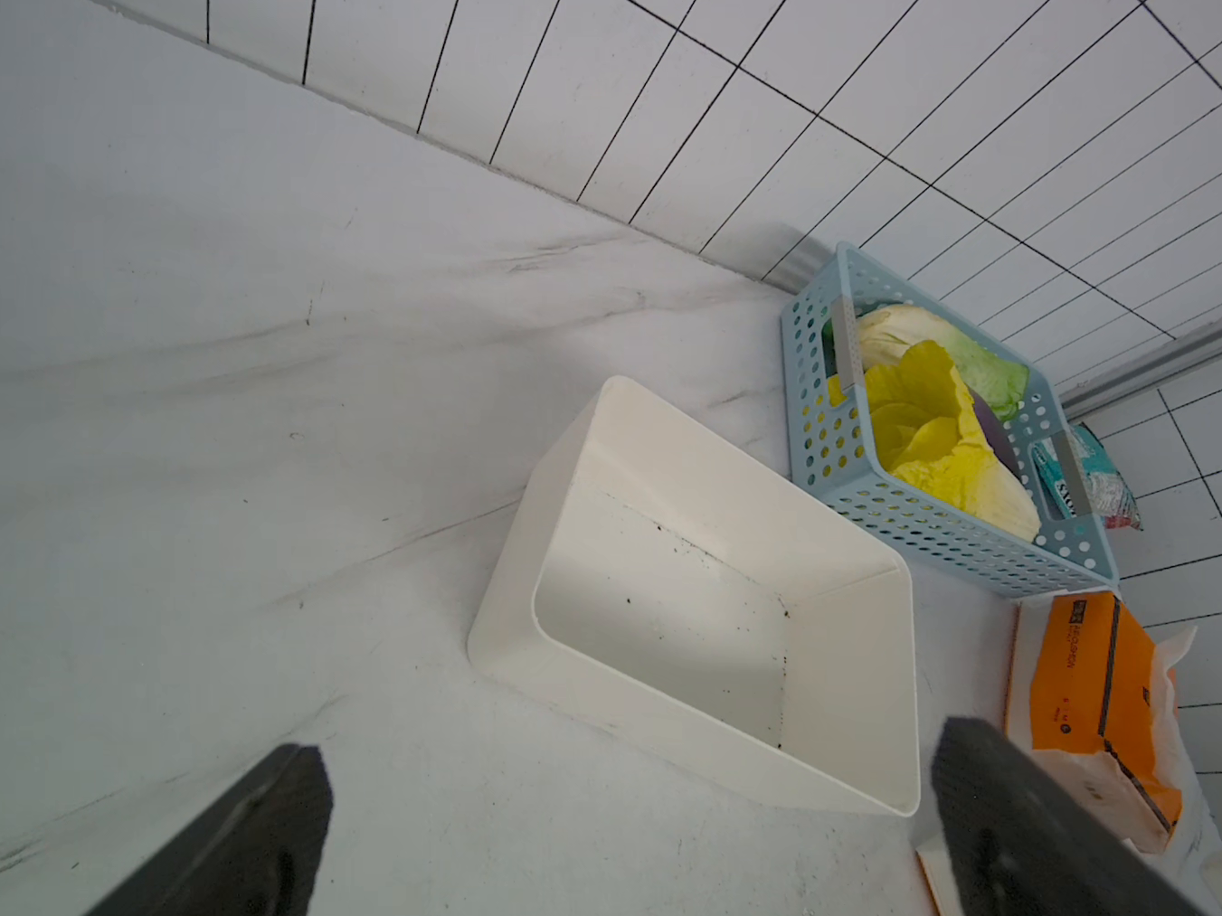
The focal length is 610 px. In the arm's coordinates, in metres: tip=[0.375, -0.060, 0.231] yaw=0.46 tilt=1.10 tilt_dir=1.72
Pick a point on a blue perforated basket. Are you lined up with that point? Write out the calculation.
Blue perforated basket: pixel (834, 467)
Spot straight below the gripper: (337, 799)
Offset right in the picture ≈ 0.284 m
Offset up in the picture ≈ 0.190 m
Picture right, in the arm's axes = (cos(yaw), sin(yaw)) = (cos(0.46), sin(0.46)) = (0.896, 0.444)
Picture up, in the arm's axes = (-sin(yaw), cos(yaw)) = (-0.444, 0.896)
Move = offset right · picture right + offset up · picture up = 0.284 · (0.896, 0.444) + 0.190 · (-0.444, 0.896) = (0.170, 0.296) m
New position = tip + move = (0.375, -0.060) + (0.170, 0.296) = (0.545, 0.236) m
Length of the move = √(0.170² + 0.296²) = 0.341 m
Lined up (within 0.02 m)? 0.341 ≥ 0.02, so no
